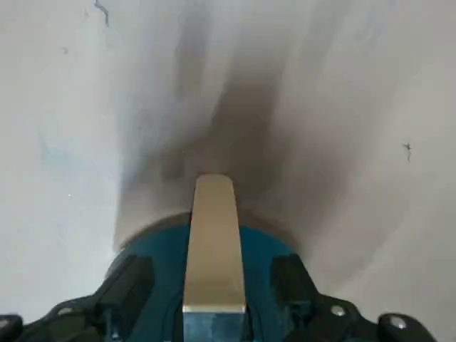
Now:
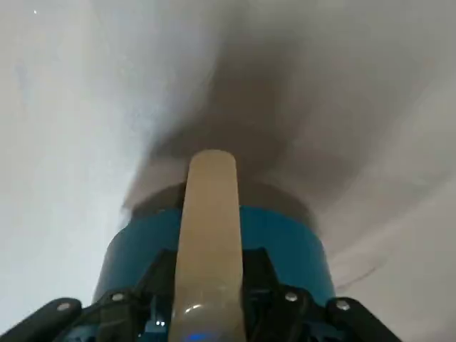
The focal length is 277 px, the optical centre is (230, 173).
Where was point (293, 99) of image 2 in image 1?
[244, 218]
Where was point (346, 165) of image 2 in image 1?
[296, 250]
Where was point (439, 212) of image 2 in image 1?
[383, 271]
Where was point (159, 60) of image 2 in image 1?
[149, 209]
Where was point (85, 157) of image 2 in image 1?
[102, 269]
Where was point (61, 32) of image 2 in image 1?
[84, 203]
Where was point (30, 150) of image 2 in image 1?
[63, 270]
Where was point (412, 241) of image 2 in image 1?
[371, 295]
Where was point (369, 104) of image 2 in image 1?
[298, 213]
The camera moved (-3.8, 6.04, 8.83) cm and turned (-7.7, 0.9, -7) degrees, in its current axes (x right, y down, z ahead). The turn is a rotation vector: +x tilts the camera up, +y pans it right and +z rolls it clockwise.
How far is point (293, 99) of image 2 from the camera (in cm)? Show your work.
In image 1: (244, 218)
Lens distortion: small
With the camera's turn undone = (244, 218) rotated by (7.7, -0.9, 7) degrees = (236, 182)
Parallax in y = 182 - 99 = 83 px
Pixels from centre = 182 - 173 = 9 px
Depth = (focal length × move down - pixels from centre × move ahead) / parallax = (277 × 6.04 - 9 × 8.83) / 83 = (1673.08 - 79.47) / 83 = 1593.61 / 83 = 19.2 cm
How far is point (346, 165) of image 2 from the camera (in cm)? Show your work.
In image 1: (296, 250)
Lens distortion: small
With the camera's turn undone = (296, 250) rotated by (7.7, -0.9, 7) degrees = (282, 218)
Parallax in x = 282 - 346 = -64 px
Pixels from centre = 282 - 230 = 52 px
Depth = (focal length × move right - pixels from centre × move ahead) / parallax = (277 × (-3.8) - 52 × 8.83) / (-64) = (-1052.6 - 459.16) / (-64) = -1511.76 / (-64) = 23.6 cm
